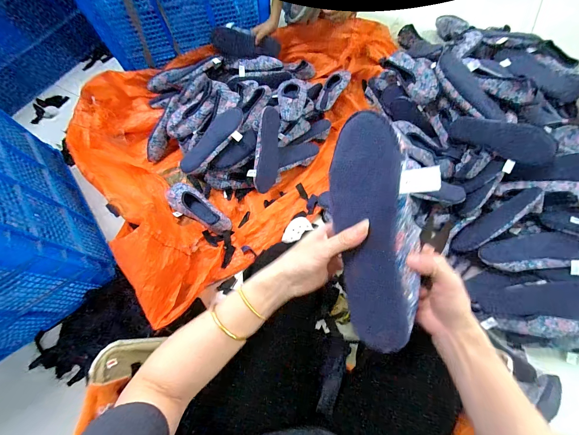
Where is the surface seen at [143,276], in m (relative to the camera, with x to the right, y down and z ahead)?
(-0.376, 0.152, 0.688)

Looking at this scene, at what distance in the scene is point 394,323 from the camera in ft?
0.95

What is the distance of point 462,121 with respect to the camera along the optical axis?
824mm

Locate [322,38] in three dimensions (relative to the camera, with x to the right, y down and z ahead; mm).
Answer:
(144, -775, 1159)

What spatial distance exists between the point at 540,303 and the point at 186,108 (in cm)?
121.2

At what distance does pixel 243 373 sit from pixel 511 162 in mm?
895

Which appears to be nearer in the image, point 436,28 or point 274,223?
point 274,223

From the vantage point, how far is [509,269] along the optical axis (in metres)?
0.72

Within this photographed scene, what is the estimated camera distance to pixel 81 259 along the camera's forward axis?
29.01 inches

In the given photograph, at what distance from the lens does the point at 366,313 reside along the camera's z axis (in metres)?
0.30

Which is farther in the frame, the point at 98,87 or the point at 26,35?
the point at 26,35

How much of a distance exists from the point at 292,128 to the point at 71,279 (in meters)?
0.83

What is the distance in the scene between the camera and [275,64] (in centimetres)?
106.9

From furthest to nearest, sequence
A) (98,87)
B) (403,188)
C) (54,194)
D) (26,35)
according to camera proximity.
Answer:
(26,35) → (98,87) → (54,194) → (403,188)

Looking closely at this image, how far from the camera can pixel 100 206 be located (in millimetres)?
1010

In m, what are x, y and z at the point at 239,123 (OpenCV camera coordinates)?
(-0.161, -0.301, 0.854)

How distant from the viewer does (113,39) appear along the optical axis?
99.4 cm

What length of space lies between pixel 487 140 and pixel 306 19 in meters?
0.85

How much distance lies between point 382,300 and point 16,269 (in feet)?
2.65

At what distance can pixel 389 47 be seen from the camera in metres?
1.17

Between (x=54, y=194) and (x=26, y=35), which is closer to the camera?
(x=54, y=194)

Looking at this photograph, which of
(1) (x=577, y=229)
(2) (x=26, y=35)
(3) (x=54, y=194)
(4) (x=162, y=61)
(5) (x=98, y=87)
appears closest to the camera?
(1) (x=577, y=229)

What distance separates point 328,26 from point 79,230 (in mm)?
1215
